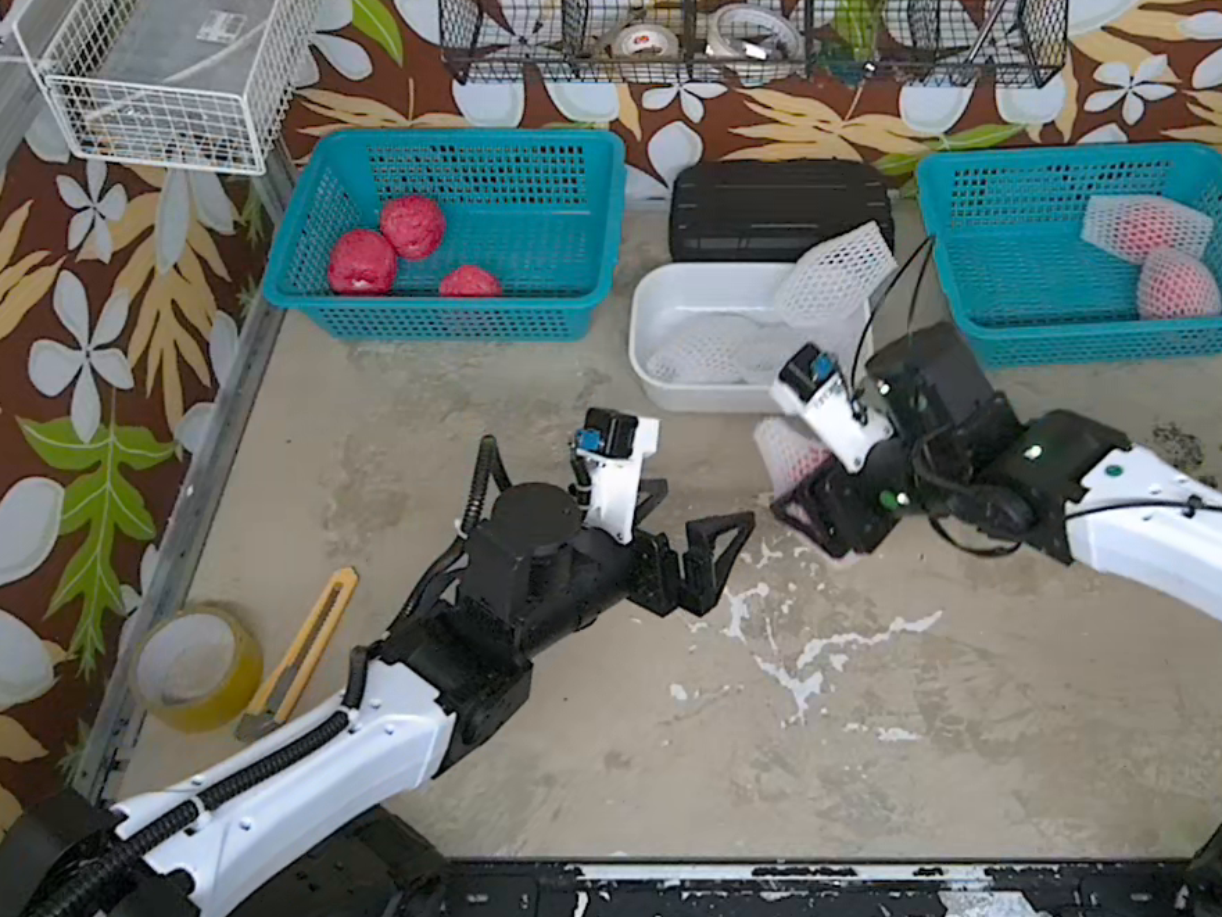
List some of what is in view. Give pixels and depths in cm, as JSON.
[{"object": "black base rail", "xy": [644, 913], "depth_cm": 76.6}, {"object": "netted apple", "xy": [1140, 228], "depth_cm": 113.3}, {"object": "tape roll in wire basket", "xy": [642, 38], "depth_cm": 97.9}, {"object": "yellow tape roll", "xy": [200, 666], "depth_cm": 87.9}, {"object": "white item in wire basket", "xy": [742, 29], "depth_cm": 101.2}, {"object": "white wire basket", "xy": [162, 29], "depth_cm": 87.1}]
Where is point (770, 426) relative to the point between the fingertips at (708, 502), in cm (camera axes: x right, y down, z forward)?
5.1, -5.9, 2.1
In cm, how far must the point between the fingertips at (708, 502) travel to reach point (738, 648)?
16.8
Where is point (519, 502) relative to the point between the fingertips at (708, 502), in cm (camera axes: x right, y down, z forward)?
-11.7, -3.2, -16.8
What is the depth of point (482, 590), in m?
0.63
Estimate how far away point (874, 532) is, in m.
0.74
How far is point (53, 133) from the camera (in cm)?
79.6
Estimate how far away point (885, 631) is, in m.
0.91
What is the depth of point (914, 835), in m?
0.80
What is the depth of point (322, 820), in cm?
51.7
